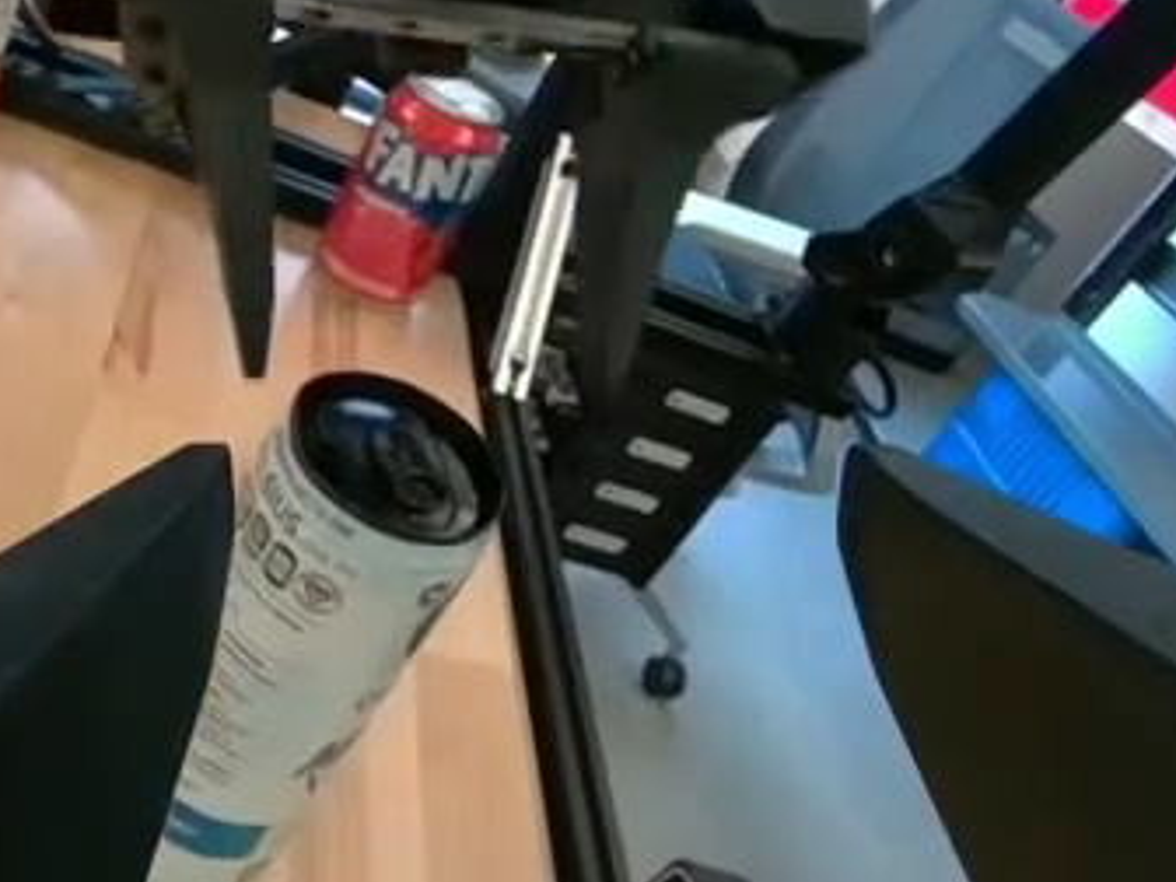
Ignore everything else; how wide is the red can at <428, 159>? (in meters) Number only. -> 0.062
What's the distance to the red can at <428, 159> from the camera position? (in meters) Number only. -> 0.568
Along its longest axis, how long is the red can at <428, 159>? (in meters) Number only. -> 0.125
